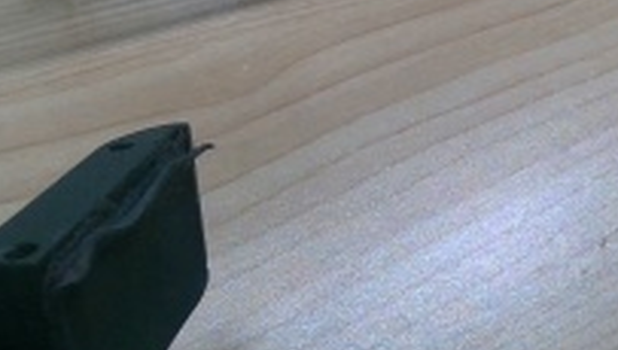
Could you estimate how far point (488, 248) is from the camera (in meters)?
0.138

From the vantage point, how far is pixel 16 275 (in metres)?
0.069

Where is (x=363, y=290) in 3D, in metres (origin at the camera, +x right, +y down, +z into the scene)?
(0.011, 0.023, 0.133)

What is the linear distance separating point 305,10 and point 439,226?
71 mm

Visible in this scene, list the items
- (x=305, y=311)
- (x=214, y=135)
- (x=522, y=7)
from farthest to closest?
(x=522, y=7) > (x=214, y=135) > (x=305, y=311)

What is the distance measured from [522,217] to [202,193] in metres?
0.069

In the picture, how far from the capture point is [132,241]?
0.081 m

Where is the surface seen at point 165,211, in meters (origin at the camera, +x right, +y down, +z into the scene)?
(-0.018, 0.005, 0.089)

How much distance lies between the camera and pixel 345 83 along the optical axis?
162mm

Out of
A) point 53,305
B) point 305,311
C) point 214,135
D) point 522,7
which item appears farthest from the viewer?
point 522,7

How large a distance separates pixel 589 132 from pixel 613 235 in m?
0.029

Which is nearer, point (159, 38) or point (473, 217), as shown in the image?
point (473, 217)

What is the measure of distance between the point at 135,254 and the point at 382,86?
9.4cm

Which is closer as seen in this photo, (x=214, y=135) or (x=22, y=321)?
(x=22, y=321)

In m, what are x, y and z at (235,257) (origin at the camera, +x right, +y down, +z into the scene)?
(-0.014, 0.016, 0.137)

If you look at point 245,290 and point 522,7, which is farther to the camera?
point 522,7

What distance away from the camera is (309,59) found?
16.7 cm

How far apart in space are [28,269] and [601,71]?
14.9 centimetres

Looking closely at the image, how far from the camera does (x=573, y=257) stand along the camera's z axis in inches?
5.38

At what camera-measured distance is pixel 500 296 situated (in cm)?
13.2

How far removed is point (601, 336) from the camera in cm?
12.7

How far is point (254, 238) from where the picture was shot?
139 mm
